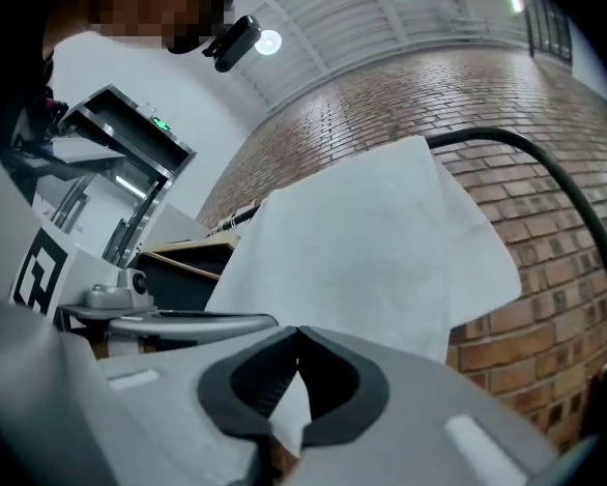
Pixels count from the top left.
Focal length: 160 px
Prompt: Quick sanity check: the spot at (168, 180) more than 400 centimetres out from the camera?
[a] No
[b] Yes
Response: [a] No

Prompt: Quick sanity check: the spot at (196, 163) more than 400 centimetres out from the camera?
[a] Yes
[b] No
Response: [b] No

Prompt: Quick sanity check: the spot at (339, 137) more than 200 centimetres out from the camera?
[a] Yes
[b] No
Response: [b] No

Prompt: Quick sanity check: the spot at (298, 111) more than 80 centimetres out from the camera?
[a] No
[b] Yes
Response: [b] Yes

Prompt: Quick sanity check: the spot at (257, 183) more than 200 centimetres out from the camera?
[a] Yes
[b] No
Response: [b] No

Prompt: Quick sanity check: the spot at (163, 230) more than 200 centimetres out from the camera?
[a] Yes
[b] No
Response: [b] No

